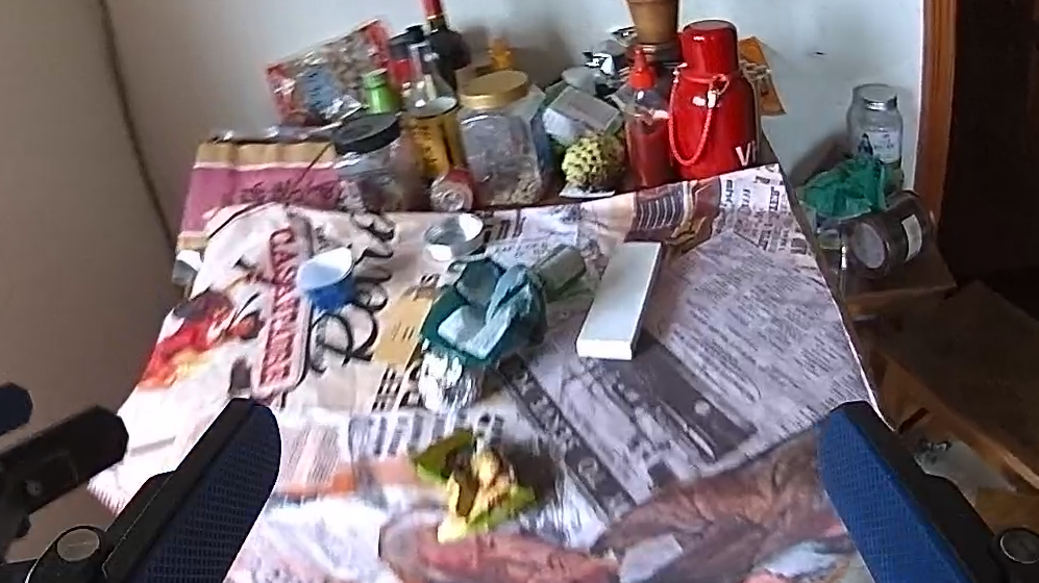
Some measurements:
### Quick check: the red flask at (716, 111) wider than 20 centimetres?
No

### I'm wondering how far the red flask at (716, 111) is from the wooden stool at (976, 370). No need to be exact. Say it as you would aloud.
Fifty-three centimetres

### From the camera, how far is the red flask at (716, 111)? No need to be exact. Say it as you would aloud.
Sixty-eight centimetres

